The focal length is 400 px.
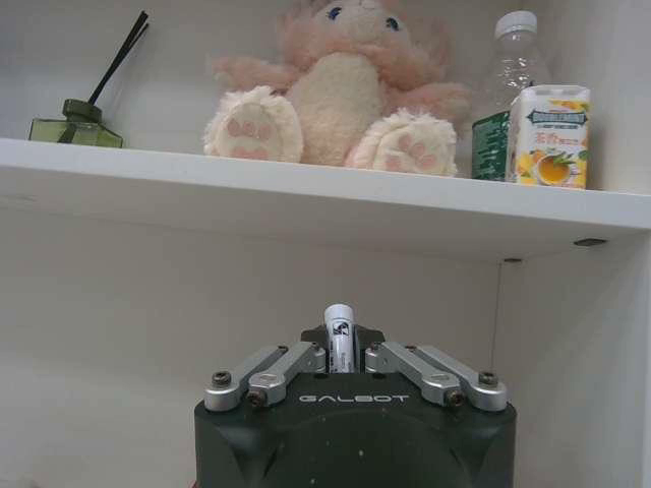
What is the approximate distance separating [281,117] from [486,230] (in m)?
0.145

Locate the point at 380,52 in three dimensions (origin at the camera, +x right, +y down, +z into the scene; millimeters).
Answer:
(50, -167, 337)

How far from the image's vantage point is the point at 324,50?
1.128 feet

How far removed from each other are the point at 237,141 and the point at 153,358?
27.9 cm

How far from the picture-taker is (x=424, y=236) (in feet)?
0.970

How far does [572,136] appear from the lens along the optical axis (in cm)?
22.4

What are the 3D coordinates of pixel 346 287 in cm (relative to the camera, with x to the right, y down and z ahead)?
(2.5, 4.0, 40.2)

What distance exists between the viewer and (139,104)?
44.0cm

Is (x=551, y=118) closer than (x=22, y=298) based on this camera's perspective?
Yes

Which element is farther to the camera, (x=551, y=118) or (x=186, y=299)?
(x=186, y=299)

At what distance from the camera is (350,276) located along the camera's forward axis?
402 millimetres

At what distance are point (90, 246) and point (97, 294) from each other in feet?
0.177

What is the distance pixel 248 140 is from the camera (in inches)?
9.67

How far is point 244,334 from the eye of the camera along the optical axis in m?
0.409

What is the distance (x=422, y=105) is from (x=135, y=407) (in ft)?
1.342

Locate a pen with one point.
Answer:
[339, 332]

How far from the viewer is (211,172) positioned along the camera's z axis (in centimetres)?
20.4

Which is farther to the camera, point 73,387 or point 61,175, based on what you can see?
point 73,387
